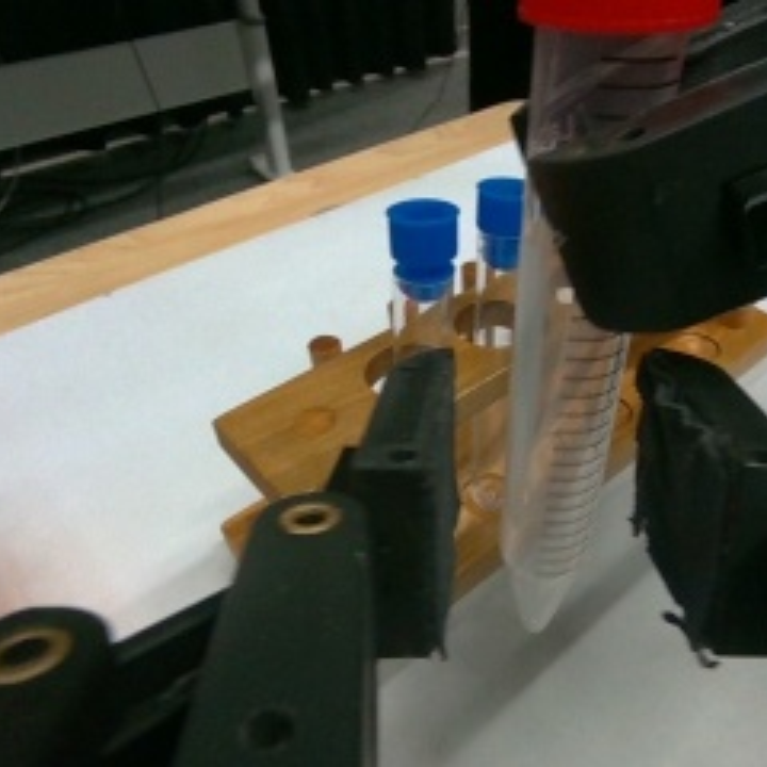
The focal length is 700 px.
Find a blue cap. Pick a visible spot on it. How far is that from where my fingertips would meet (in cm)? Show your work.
Where the fingertips would meet: at (544, 430), depth ~ 11.4 cm
Blue cap: at (423, 218), depth ~ 15.4 cm
Forward = object depth - fingertip depth = 15.4 - 11.4 = 4.0 cm
Right of the fingertips ~ -2.3 cm
Down from the fingertips ~ -4.4 cm
Straight-line distance = sqrt(forward**2 + right**2 + down**2) = sqrt(4.0**2 + (-2.3)**2 + (-4.4)**2) = 6.4 cm
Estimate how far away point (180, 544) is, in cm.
23.7
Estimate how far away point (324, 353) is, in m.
0.20
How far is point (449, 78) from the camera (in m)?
2.42
